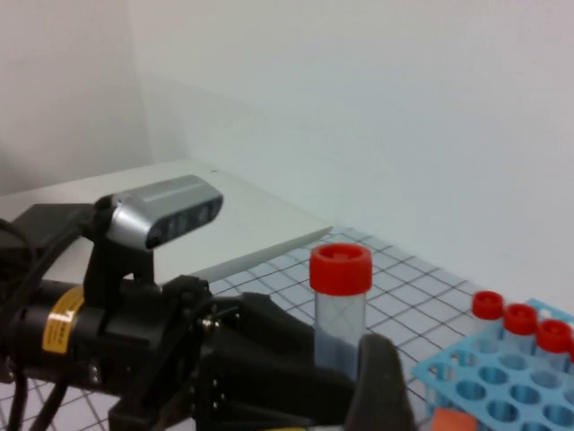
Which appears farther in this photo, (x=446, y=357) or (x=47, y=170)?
(x=47, y=170)

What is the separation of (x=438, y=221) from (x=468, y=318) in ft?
0.47

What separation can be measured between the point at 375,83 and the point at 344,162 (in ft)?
0.47

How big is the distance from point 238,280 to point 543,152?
41.9cm

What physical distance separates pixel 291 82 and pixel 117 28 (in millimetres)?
646

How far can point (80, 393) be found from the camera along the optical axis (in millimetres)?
571

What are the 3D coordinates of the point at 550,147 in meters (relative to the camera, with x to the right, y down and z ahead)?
(0.287, -0.081, 0.581)

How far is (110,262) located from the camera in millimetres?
264

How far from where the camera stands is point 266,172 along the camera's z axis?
1.06 m

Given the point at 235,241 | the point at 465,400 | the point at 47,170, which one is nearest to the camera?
the point at 465,400

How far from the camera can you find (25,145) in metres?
1.31

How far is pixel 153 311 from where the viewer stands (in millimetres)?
273

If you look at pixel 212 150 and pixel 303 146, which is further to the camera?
pixel 212 150

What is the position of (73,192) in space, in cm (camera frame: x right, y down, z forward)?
(-42.9, -6.4, 112.8)

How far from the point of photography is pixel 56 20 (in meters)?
1.26

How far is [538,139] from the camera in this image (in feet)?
1.93

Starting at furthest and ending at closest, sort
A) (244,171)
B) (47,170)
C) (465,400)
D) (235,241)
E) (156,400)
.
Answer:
(47,170) → (244,171) → (235,241) → (465,400) → (156,400)

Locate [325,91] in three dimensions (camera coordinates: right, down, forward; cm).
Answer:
(7.0, -20.8, 85.2)

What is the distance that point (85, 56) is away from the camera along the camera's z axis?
4.342ft

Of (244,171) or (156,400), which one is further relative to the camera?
(244,171)

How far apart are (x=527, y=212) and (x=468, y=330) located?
0.501ft

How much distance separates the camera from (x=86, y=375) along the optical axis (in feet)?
0.91

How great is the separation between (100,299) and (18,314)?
49 millimetres
